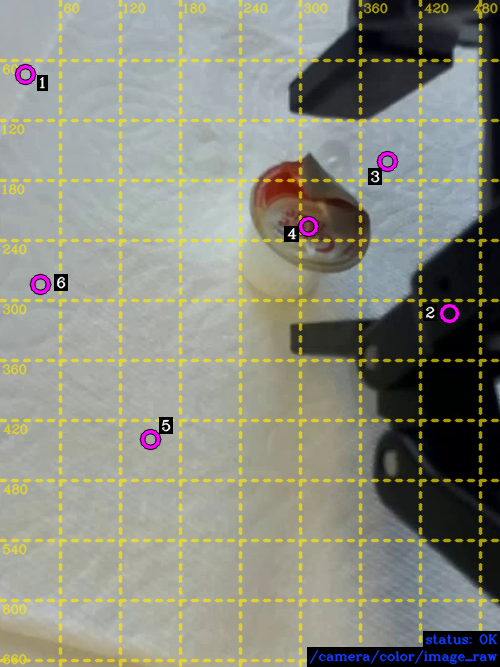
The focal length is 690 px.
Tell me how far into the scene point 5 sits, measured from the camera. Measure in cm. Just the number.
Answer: 16.6
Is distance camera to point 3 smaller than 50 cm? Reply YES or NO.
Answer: YES
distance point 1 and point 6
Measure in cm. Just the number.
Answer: 7.3
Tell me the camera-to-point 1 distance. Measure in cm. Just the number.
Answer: 20.5
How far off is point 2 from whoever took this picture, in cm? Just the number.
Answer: 9.5
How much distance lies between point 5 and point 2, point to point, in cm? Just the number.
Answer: 9.2
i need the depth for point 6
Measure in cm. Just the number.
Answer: 17.4
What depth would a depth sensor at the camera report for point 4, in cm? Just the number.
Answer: 17.1
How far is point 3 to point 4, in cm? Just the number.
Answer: 8.5
